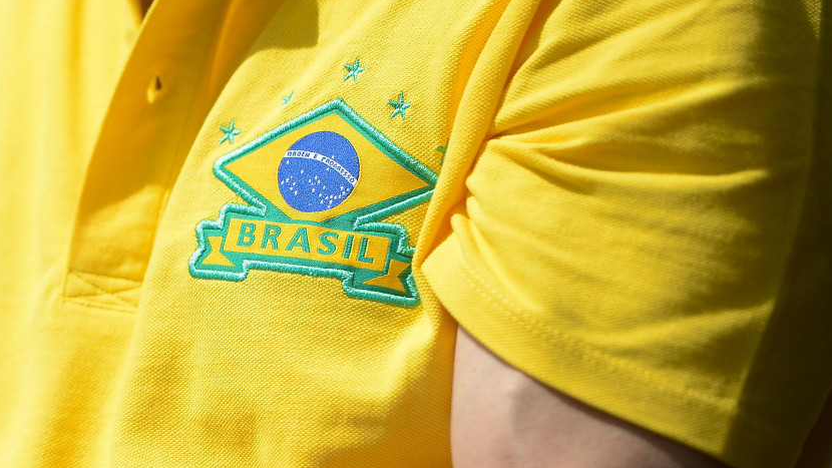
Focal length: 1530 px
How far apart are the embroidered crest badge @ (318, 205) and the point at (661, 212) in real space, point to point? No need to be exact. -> 150 millimeters
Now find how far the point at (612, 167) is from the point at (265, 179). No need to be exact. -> 155 millimeters
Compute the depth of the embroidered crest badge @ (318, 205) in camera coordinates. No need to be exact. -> 653 millimeters
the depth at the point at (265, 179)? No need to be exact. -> 664 millimeters
